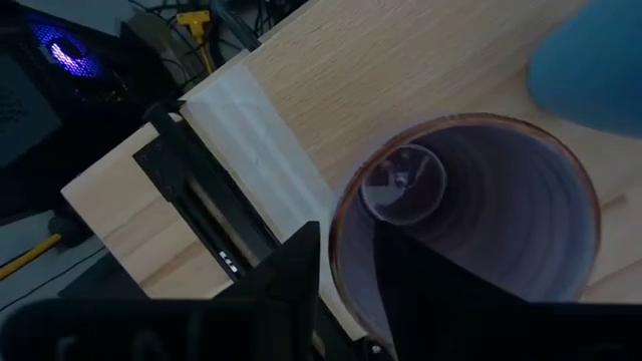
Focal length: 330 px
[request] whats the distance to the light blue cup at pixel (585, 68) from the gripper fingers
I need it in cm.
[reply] approximately 12.4 cm
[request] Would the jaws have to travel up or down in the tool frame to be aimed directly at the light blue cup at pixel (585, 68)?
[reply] up
